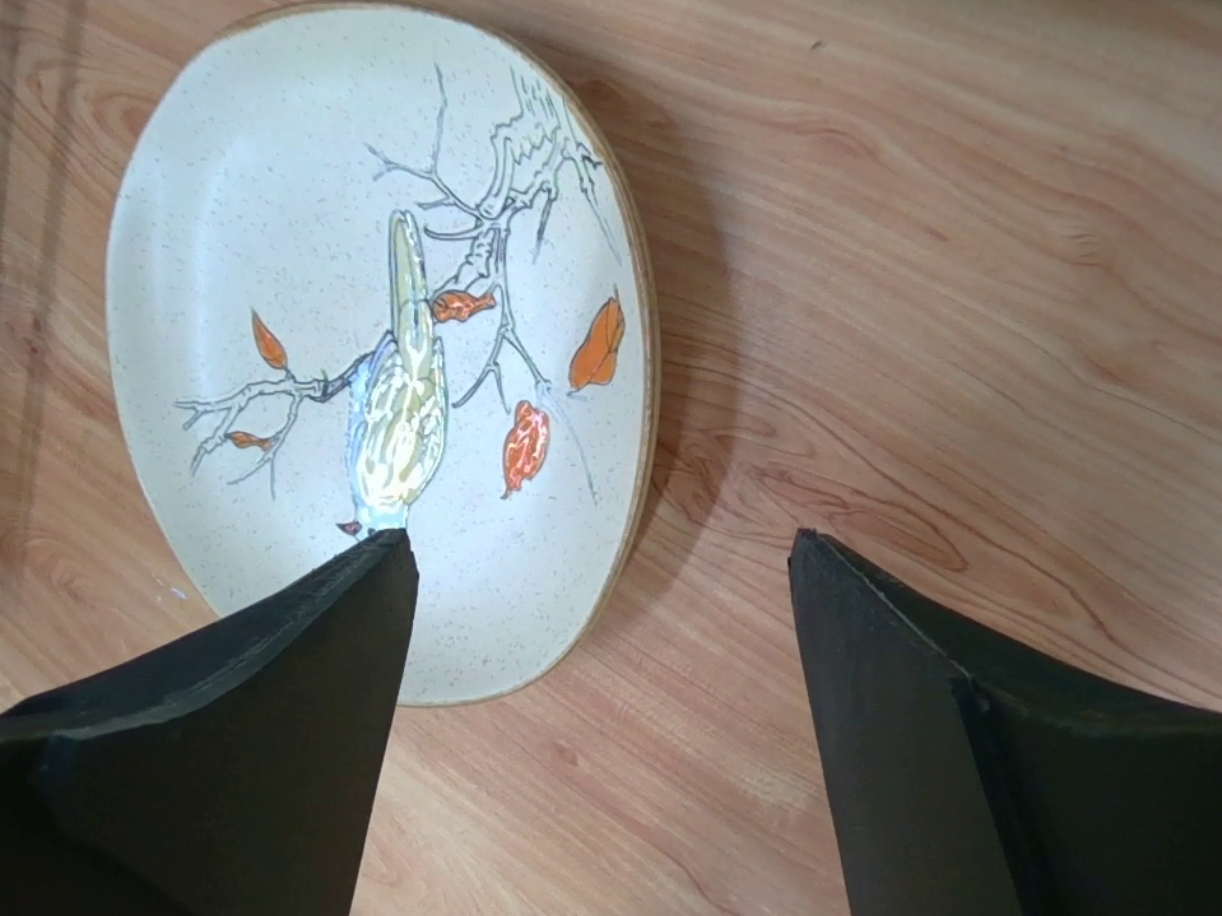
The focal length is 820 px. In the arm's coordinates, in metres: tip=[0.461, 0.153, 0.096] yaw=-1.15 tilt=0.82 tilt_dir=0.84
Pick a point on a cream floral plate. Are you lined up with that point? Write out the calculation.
Cream floral plate: at (384, 357)
Where the gripper would land if lowered vertically: (717, 478)
Offset right in the image ≈ -0.101 m
Offset up in the image ≈ 0.032 m
Image right, in the arm's axes = (cos(yaw), sin(yaw)) = (cos(-1.15), sin(-1.15)) = (0.408, -0.913)
Image up, in the arm's axes = (-sin(yaw), cos(yaw)) = (0.913, 0.408)
Move = offset right · image right + offset up · image up = -0.101 · (0.408, -0.913) + 0.032 · (0.913, 0.408) = (-0.012, 0.105) m
Target = tip + move = (0.461, 0.153) + (-0.012, 0.105) = (0.449, 0.258) m
Distance to move = √((-0.012)² + 0.105²) = 0.106 m
Lined up (within 0.02 m)? 0.106 ≥ 0.02, so no
